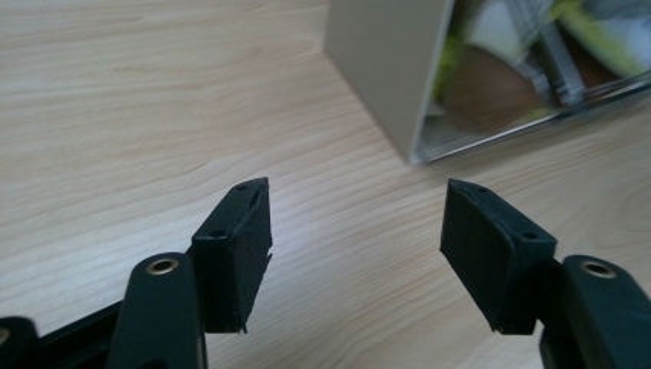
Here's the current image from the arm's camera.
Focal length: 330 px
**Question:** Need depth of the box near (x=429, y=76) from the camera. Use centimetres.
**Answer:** 16.8 centimetres

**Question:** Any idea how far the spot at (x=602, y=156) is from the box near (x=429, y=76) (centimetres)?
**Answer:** 16.4 centimetres

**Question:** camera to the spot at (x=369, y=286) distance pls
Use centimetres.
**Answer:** 15.9 centimetres

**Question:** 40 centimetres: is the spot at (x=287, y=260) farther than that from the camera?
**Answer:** no

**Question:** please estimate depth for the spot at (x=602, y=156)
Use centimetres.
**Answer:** 23.6 centimetres

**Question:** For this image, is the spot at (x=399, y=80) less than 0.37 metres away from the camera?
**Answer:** yes

